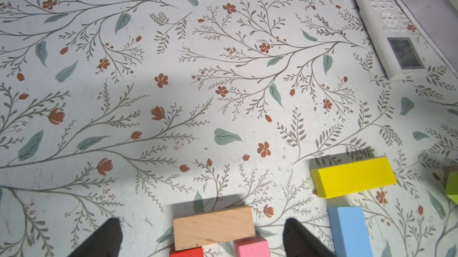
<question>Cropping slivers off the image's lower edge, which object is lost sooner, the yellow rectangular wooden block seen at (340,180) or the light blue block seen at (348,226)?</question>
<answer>the light blue block</answer>
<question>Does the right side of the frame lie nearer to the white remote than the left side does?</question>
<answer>yes</answer>
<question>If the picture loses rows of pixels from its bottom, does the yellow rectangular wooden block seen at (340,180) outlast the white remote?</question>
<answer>no</answer>
